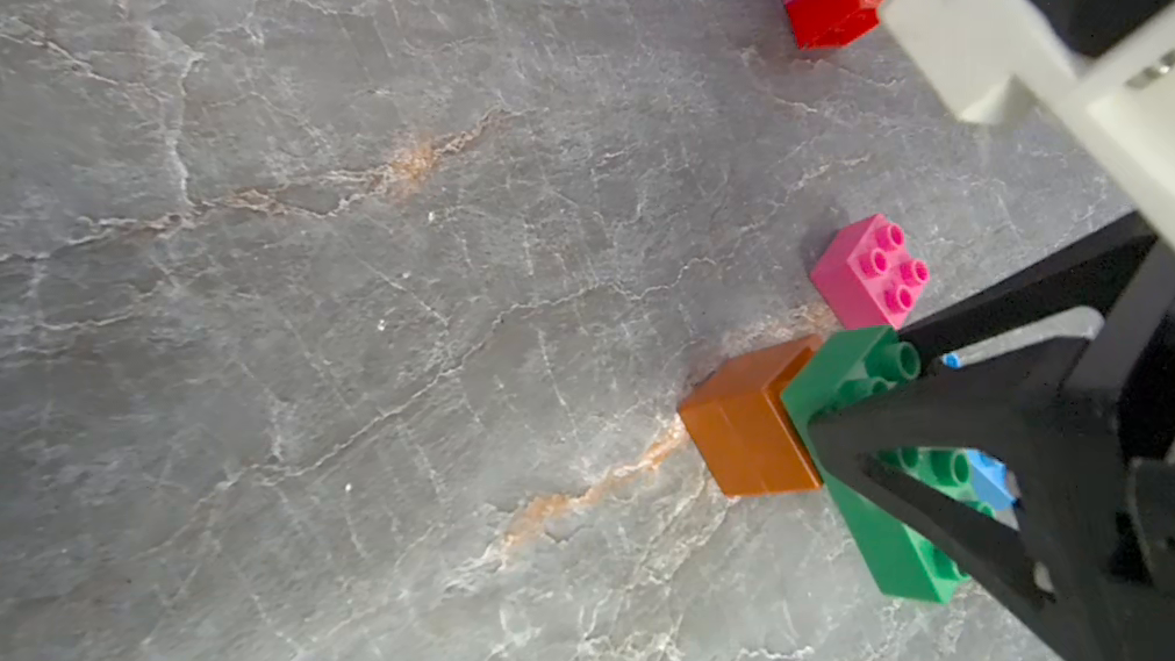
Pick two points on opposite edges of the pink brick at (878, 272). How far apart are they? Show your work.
True span ≈ 3.6 cm
Edges: (830, 306), (907, 252)
Span in the image = √((907 − 830)² + (306 − 252)²) = 94 px
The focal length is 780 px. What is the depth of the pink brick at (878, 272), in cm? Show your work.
Depth = focal length × true span / span in the image = 780 × 3.6 / 94 = 29.9 cm
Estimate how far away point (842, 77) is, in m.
0.34
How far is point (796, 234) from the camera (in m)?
0.30
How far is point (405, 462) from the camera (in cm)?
20.5
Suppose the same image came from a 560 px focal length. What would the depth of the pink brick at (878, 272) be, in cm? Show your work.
Depth = focal length × true span / span in the image = 560 × 3.6 / 94 = 21.4 cm
